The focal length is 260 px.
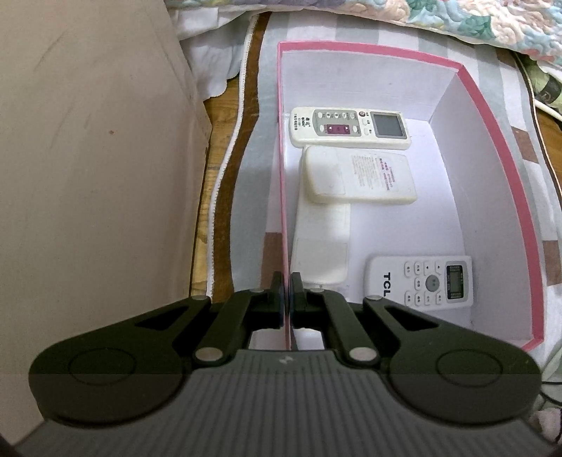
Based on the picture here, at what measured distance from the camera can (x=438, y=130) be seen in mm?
283

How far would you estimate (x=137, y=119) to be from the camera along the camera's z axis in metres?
0.148

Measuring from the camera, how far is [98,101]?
106 millimetres

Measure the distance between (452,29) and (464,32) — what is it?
0.020 meters

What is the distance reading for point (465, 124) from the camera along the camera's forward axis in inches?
8.90

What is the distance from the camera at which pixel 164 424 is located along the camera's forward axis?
3.5cm

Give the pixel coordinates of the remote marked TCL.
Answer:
(417, 281)

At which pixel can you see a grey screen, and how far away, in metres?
[389,124], 0.282 metres

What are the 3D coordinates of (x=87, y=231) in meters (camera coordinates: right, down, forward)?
(-0.102, 0.007, 0.108)

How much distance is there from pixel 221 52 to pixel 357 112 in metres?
0.192

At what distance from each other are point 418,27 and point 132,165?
15.47 inches

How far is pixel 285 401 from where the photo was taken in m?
0.044

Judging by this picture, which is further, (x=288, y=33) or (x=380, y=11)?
(x=288, y=33)

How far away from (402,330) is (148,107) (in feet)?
0.644

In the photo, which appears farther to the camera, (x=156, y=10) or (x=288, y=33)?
(x=288, y=33)

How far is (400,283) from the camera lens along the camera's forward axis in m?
0.223

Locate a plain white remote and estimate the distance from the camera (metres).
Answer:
[321, 242], 0.237 metres

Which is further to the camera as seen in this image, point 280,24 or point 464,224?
point 280,24

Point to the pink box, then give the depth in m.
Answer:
[466,91], 0.208 m

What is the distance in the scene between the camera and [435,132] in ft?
0.950

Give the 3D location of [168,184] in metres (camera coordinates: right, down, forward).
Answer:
(-0.097, -0.027, 0.203)
